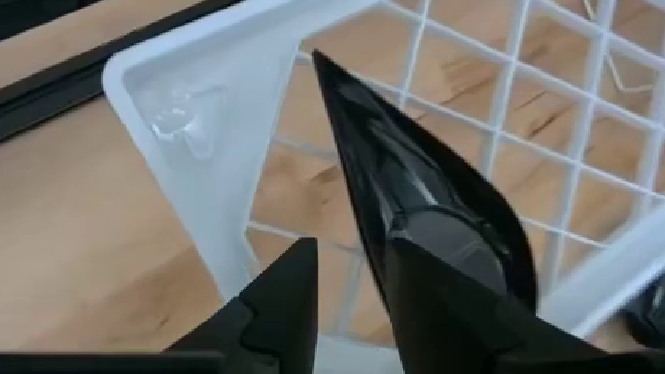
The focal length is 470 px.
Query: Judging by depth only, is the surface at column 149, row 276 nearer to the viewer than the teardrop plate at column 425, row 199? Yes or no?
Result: No.
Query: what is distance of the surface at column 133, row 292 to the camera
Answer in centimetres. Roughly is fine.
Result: Approx. 26 centimetres.
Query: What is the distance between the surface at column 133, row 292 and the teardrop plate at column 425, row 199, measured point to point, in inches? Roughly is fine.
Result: Approx. 8 inches.
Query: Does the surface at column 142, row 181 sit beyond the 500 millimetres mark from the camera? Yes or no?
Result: No.
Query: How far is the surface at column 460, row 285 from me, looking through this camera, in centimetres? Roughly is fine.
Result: Approx. 8 centimetres.
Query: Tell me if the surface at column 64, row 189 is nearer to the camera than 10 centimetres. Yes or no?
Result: No.
